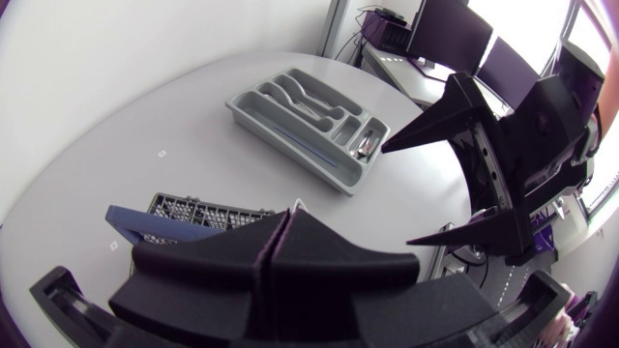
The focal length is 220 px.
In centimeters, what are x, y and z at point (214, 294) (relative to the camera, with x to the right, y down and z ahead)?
(-1.8, 2.9, 3.7)

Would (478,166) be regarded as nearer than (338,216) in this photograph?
No

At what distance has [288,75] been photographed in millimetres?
610

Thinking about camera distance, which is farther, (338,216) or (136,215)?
(338,216)

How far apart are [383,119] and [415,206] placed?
0.31 m

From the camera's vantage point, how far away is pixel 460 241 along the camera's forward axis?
10.2 cm

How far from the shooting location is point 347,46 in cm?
134.8

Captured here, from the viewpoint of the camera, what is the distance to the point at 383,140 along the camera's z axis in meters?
0.55

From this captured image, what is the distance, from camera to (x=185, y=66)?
0.63 meters

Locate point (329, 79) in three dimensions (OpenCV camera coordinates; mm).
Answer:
(106, -284, 759)

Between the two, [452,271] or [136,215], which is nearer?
[136,215]

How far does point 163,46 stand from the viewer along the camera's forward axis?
51.0cm

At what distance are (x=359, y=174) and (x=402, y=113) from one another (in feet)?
1.32

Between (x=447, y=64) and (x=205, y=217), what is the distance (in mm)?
1438

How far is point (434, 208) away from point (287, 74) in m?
0.55

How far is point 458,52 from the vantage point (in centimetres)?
96.5

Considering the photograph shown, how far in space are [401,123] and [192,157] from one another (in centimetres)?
63.9

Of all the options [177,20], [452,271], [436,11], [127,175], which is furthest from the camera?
[436,11]

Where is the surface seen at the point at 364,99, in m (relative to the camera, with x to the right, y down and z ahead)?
(0.223, -0.205, 0.725)

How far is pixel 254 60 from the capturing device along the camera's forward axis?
758 mm

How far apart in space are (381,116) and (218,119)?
0.50 m

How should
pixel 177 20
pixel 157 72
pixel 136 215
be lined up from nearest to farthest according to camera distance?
pixel 136 215, pixel 177 20, pixel 157 72

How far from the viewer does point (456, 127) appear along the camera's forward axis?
13.8 cm
